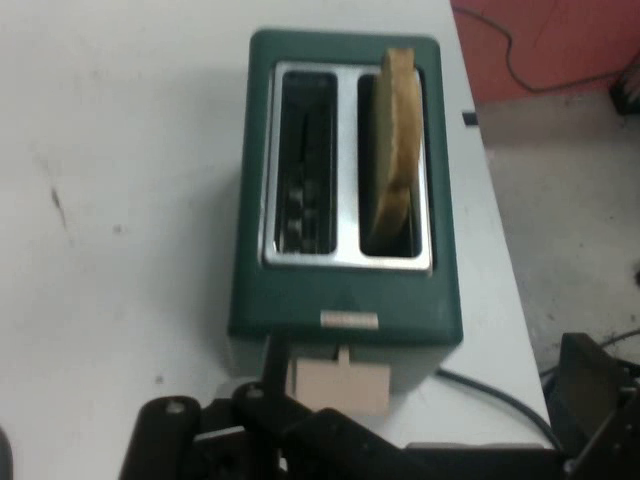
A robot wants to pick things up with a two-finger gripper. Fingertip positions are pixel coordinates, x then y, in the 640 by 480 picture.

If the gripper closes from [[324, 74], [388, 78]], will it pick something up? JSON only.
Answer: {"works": false, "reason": "finger_hits_object"}

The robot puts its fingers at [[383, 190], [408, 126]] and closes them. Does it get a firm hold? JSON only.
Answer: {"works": false, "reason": "too_narrow"}

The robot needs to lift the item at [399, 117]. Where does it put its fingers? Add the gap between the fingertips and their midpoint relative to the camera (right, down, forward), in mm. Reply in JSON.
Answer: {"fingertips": [[359, 130], [429, 134]], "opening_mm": 40, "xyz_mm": [42, -61, 346]}

